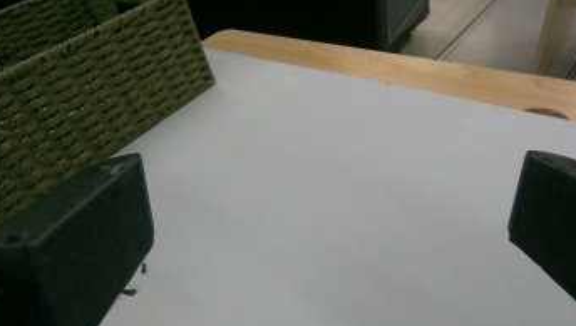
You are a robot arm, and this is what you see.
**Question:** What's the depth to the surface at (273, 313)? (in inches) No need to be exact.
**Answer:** 9

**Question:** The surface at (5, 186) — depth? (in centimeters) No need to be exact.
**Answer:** 34

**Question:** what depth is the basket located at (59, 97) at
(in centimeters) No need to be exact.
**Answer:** 35

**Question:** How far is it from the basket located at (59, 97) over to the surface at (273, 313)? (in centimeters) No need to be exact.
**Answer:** 29

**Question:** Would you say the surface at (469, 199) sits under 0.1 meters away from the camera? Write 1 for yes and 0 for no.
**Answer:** 0

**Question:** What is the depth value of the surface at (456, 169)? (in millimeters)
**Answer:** 288

